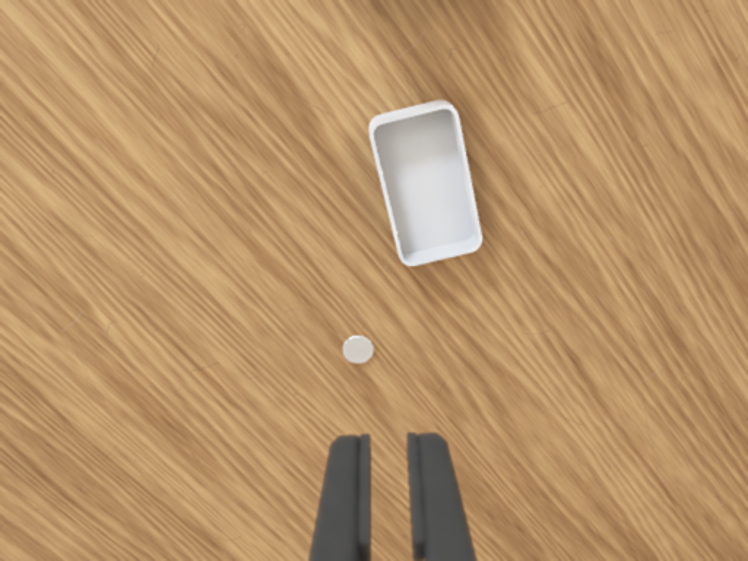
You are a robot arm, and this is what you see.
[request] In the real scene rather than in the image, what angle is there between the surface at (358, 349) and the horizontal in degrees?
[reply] 0
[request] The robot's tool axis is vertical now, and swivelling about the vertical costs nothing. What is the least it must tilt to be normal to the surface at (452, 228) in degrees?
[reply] 0
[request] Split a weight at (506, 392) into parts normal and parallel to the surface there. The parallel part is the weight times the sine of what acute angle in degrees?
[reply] 0
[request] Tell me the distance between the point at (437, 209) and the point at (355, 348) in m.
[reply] 0.096
